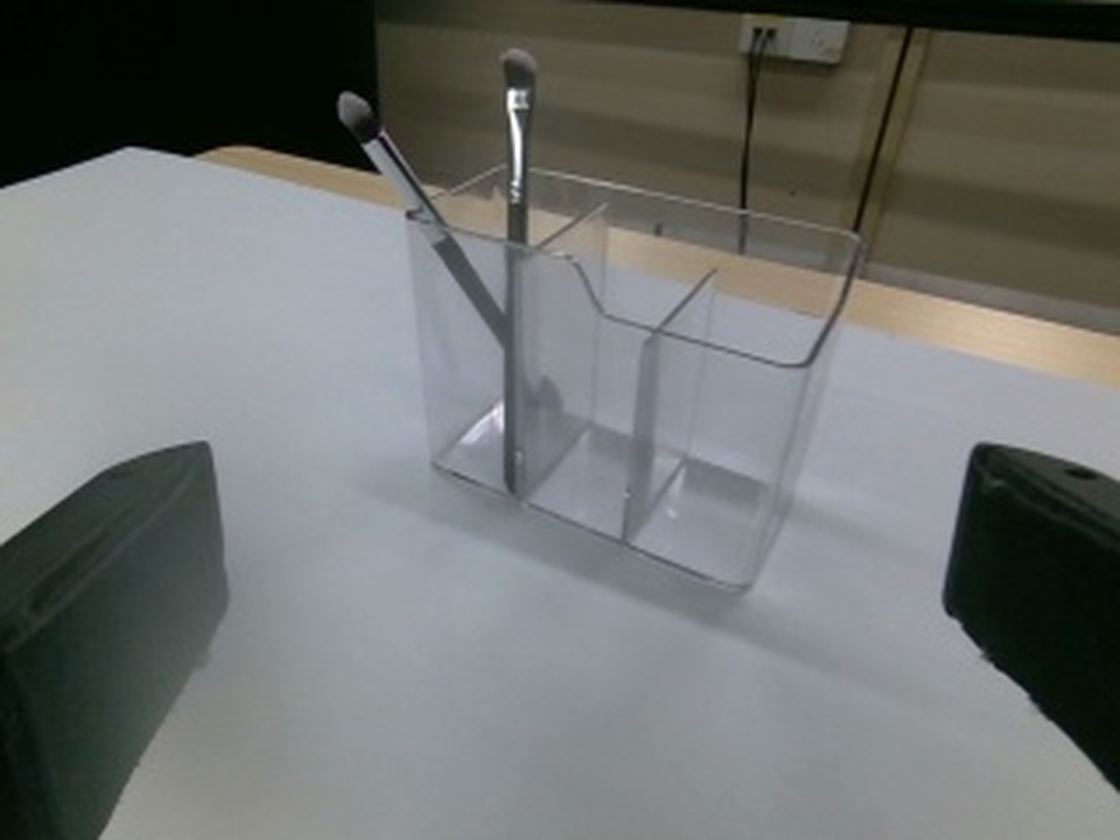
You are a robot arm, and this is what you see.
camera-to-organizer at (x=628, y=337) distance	21.1cm.
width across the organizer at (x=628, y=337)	12.5cm.
